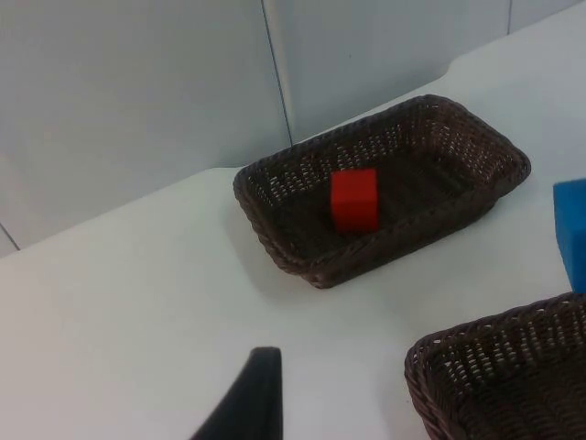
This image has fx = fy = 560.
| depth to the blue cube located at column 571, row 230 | 33.0 cm |
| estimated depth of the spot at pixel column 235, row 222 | 70.5 cm |
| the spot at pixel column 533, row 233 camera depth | 61.4 cm |
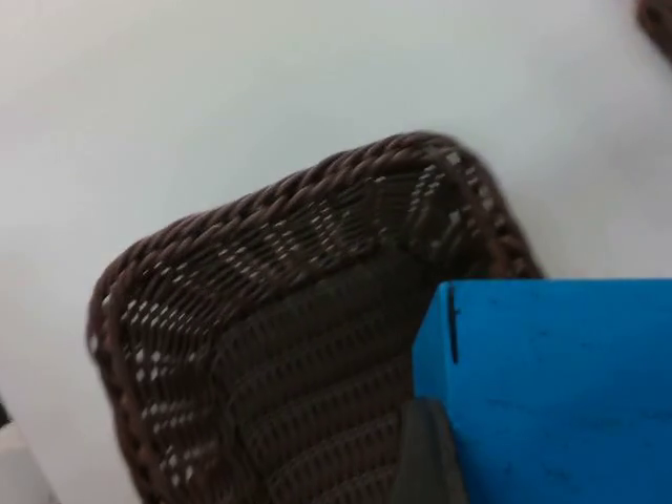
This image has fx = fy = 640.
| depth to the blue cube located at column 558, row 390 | 10.8 cm |
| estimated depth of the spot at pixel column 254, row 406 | 32.2 cm |
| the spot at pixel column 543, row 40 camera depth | 35.9 cm |
